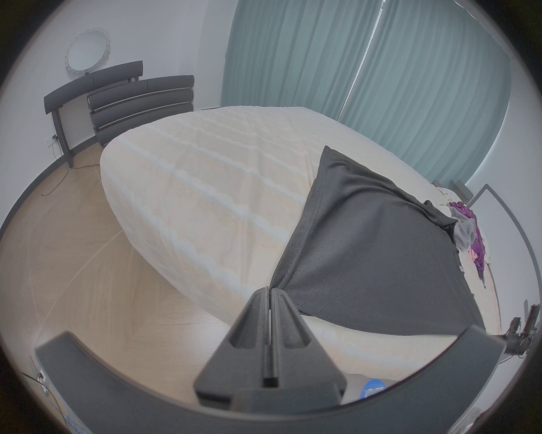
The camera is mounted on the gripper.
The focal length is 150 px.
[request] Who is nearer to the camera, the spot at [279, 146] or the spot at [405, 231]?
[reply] The spot at [405, 231].
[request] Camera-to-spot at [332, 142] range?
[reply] Around 48.3cm.
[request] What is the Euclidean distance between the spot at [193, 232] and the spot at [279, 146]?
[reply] Around 28.0cm.
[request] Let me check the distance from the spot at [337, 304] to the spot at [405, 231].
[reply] Around 23.0cm.
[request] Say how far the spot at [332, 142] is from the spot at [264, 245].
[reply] Around 50.3cm.
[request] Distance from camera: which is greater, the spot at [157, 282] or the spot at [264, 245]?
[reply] The spot at [157, 282].
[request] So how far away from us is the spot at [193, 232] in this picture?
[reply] Around 15.5cm.
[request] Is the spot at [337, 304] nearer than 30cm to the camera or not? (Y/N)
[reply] Y.
